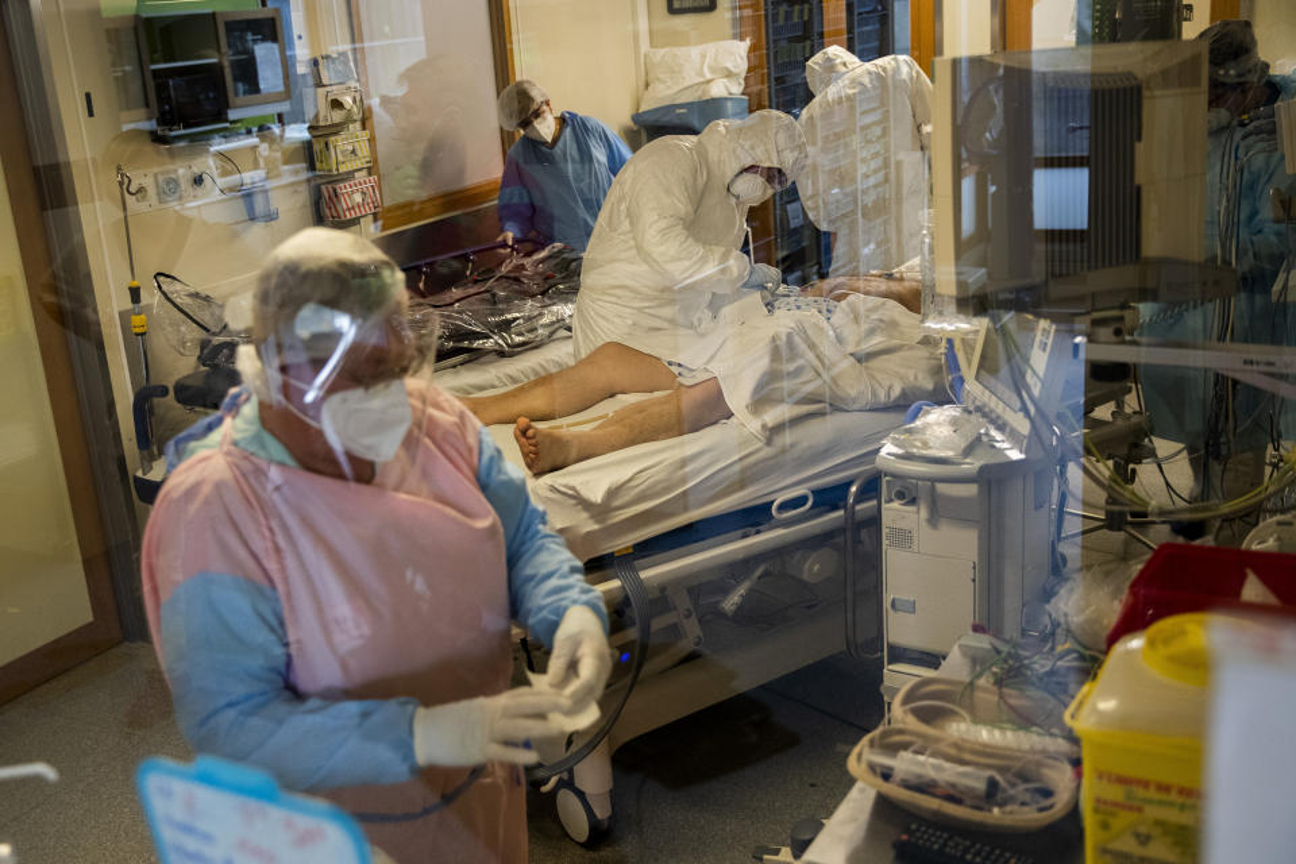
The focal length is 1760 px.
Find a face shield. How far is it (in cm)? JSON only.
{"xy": [336, 351], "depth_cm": 222.5}
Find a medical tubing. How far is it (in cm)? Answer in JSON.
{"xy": [637, 666], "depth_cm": 304.9}
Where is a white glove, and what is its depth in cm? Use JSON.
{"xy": [488, 728], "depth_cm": 233.0}
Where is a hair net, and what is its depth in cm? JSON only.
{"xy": [320, 284], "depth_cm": 222.5}
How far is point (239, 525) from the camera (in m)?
2.22
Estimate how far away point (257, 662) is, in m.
2.23
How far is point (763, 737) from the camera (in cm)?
347.6
